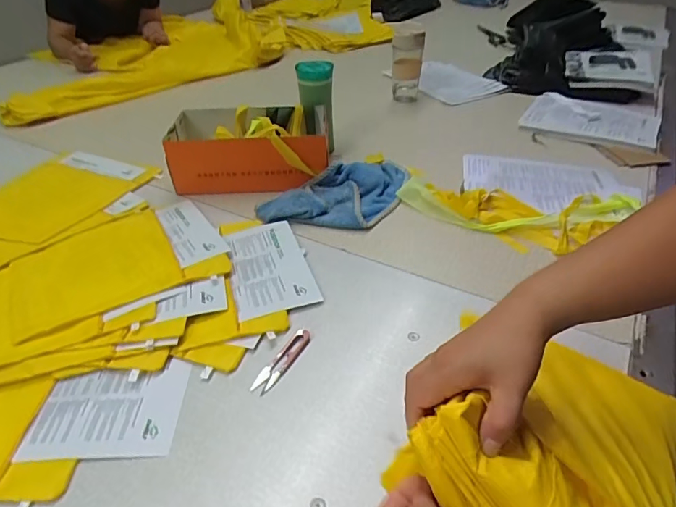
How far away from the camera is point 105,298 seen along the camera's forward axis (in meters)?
0.650

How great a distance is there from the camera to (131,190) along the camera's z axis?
902 millimetres

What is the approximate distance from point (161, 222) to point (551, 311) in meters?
0.654

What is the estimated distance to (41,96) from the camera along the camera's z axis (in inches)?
45.51

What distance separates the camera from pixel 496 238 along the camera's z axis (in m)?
0.768

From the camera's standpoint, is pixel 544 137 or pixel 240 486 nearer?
pixel 240 486

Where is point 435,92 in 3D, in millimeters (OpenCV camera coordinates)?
(296, -490, 1383)

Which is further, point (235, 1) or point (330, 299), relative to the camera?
point (235, 1)

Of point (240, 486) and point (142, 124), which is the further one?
point (142, 124)

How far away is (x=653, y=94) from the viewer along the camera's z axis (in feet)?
4.609

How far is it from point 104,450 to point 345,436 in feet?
0.840

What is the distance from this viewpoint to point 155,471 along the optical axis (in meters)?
0.467

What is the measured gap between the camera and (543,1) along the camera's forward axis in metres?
2.169

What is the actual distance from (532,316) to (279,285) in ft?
1.317

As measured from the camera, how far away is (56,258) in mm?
723

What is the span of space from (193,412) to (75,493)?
0.130m

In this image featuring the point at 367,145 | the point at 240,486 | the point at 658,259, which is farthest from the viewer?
the point at 367,145

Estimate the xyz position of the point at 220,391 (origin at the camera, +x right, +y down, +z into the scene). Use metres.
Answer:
(-0.141, 0.165, 0.544)

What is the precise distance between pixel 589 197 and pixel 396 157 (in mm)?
826

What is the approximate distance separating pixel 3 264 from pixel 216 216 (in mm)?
333

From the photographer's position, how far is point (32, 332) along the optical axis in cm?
60.2

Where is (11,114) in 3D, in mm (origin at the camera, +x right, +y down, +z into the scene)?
(-827, -352, 1152)

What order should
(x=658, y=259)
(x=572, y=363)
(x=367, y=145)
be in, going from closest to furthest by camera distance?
(x=658, y=259)
(x=572, y=363)
(x=367, y=145)
